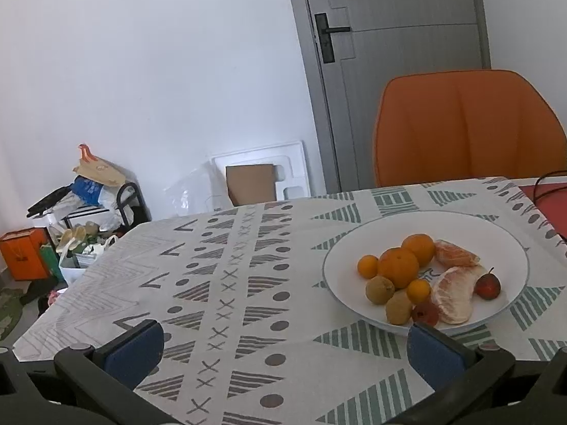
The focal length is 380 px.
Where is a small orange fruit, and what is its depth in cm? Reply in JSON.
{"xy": [421, 243], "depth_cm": 38.8}
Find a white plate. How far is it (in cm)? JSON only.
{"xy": [497, 251], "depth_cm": 35.8}
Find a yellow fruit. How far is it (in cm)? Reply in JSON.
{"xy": [418, 290], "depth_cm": 34.1}
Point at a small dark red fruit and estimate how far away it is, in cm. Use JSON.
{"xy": [486, 287], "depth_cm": 32.4}
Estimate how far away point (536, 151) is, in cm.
72.4
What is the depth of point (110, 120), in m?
1.876
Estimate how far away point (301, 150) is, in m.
1.818
